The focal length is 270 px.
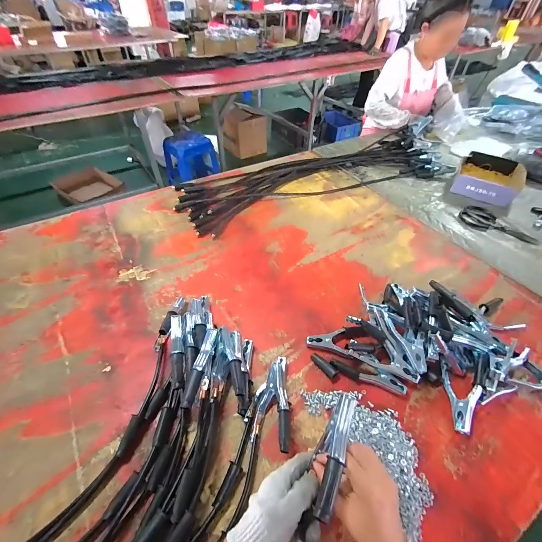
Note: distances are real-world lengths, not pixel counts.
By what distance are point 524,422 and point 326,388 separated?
36.8 centimetres

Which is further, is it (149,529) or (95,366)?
(95,366)

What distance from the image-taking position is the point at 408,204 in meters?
1.007

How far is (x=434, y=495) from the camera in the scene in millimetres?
434

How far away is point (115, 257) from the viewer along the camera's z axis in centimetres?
80.9

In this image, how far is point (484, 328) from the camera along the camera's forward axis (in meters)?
0.588

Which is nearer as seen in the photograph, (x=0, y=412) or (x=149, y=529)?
(x=149, y=529)

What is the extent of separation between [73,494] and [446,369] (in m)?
0.706

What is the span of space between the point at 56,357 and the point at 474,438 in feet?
2.789

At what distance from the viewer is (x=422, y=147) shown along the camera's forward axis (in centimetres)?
121.3

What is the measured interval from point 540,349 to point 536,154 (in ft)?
3.214

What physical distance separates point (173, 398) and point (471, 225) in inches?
42.07

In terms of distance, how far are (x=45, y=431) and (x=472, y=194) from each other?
140.1cm

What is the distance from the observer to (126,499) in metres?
0.412

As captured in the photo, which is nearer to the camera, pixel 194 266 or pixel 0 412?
pixel 0 412

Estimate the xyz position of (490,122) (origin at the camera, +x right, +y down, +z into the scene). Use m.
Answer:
(1.260, -0.855, 1.580)

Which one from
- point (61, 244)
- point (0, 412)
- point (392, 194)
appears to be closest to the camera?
point (0, 412)

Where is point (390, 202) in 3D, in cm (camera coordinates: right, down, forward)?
(44.3, -25.4, 102.2)

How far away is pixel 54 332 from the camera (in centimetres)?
64.0

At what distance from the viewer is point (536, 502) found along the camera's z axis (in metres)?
0.429

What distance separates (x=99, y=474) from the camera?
45.1 centimetres

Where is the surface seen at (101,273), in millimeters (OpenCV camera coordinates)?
(-470, 8, 764)

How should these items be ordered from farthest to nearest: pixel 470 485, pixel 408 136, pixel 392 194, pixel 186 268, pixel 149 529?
pixel 408 136, pixel 392 194, pixel 186 268, pixel 470 485, pixel 149 529
